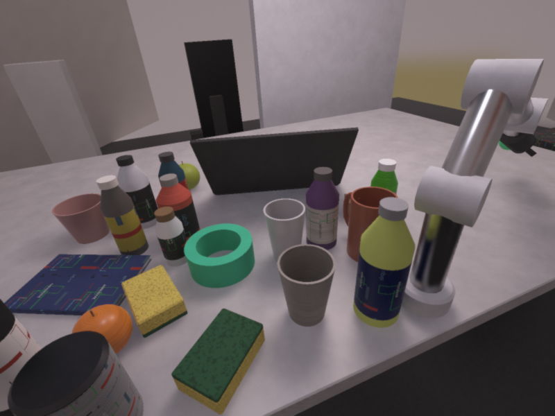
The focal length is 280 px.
Q1. The cup near (306, 269): less than 6 in from camera? Return a boolean.
A1. False

Q2. Using depth, how far is pixel (173, 367) from the cup near (306, 269)?
A2. 8.3 in

Q3. From this vantage point, how far off is the bottle near (171, 236)?
A3. 18.6 in

Q4. Identify whichever of pixel (79, 385) and pixel (113, 209) lies farther from the camera.
A4. Pixel (113, 209)

Q5. Could you estimate how far pixel (134, 230) is from the camera?
A5. 20.3 in

Q6. Would you say pixel (499, 71) or pixel (504, 266) is farther from the camera?
A6. Pixel (504, 266)

